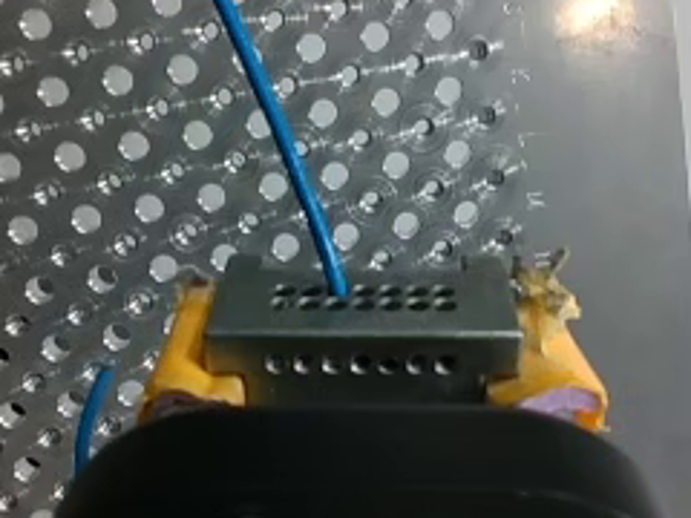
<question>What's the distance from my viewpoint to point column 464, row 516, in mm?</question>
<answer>75 mm</answer>
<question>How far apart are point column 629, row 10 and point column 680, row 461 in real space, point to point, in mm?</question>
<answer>173 mm</answer>
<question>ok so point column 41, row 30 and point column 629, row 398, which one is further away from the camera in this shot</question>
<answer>Point column 629, row 398</answer>
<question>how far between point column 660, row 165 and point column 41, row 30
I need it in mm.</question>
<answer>213 mm</answer>
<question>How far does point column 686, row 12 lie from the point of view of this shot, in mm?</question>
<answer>315 mm</answer>
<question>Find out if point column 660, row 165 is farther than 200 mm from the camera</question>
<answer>Yes</answer>
